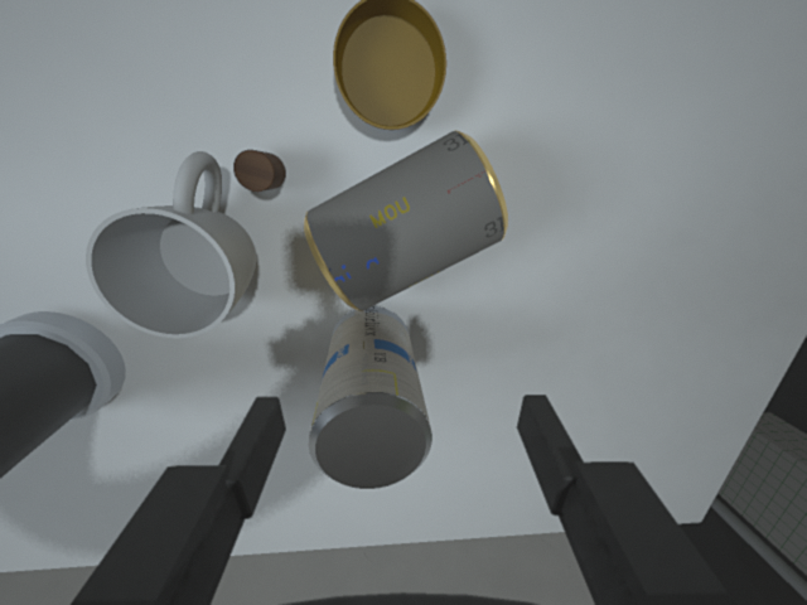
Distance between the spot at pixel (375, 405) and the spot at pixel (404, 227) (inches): 3.7
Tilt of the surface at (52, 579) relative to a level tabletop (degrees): 90
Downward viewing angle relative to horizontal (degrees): 67
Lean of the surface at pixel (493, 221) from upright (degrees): 66
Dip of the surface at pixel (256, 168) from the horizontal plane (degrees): 0
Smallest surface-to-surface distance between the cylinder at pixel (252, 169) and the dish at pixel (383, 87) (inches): 2.2
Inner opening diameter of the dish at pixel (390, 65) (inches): 2.5
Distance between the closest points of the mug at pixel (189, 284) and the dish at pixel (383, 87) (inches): 3.3
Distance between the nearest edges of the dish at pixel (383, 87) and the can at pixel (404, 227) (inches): 0.6
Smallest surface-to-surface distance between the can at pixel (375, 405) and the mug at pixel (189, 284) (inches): 2.7
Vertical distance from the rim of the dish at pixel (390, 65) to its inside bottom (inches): 0.7
